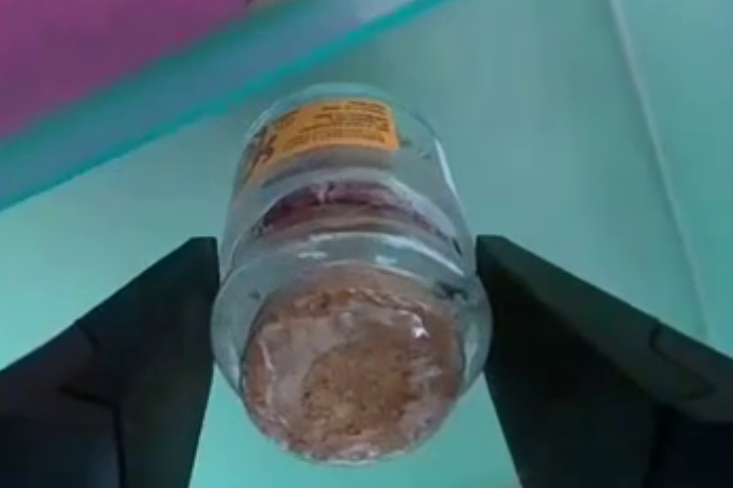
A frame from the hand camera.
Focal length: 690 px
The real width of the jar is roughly 36 mm.
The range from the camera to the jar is 78 mm.
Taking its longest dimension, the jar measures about 55 mm.
